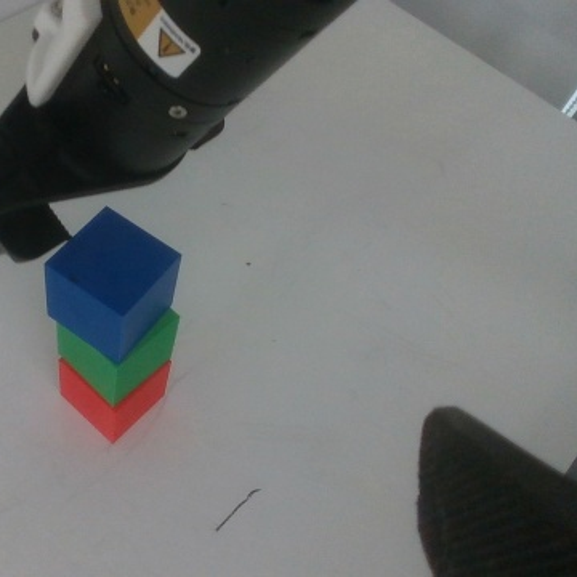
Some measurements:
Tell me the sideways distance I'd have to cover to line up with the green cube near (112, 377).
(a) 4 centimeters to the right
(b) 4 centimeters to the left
(b) 4 centimeters to the left
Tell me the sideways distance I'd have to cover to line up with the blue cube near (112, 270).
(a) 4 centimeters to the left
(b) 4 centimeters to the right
(a) 4 centimeters to the left
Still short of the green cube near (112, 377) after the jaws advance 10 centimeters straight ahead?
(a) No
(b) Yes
(b) Yes
